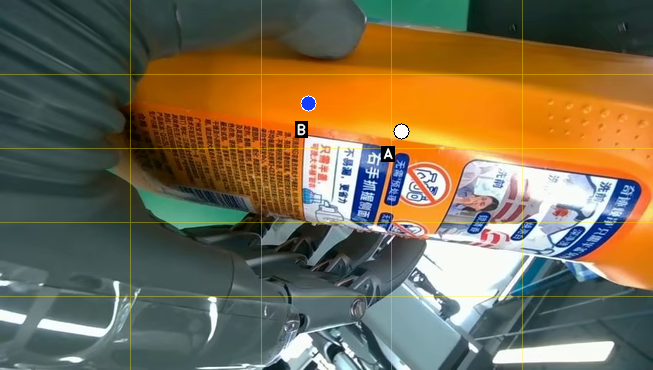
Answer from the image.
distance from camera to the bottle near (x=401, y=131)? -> 3.4 in
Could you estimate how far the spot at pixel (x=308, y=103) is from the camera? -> 3.6 in
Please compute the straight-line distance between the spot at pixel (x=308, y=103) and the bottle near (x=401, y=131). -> 1.0 in
